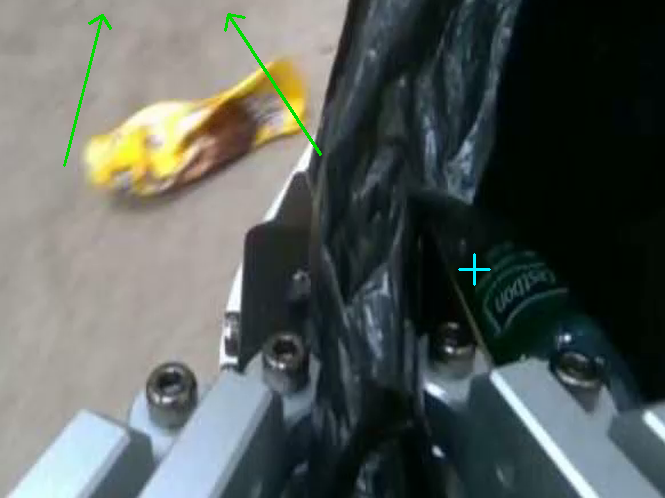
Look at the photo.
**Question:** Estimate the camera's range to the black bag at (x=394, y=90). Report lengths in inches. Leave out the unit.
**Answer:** 4.3

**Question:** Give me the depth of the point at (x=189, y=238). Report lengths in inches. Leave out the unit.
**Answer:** 17.5

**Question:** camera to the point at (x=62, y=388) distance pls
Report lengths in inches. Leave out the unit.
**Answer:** 15.8

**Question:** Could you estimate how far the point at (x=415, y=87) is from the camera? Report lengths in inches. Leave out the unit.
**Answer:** 4.3

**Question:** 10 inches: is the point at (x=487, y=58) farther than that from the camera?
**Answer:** no

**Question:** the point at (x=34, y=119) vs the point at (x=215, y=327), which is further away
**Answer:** point at (x=34, y=119)

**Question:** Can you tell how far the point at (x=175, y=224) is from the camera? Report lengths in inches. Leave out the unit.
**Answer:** 17.7

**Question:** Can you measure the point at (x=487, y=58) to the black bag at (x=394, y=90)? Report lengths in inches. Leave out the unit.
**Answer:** 0.7

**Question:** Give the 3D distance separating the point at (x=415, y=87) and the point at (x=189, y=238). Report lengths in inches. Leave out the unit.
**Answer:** 14.2

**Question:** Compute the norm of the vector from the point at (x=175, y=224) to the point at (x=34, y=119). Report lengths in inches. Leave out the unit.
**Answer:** 6.7

